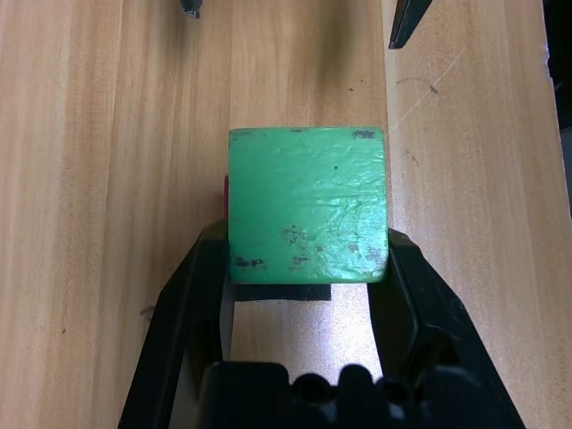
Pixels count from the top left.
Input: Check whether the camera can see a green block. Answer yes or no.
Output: yes
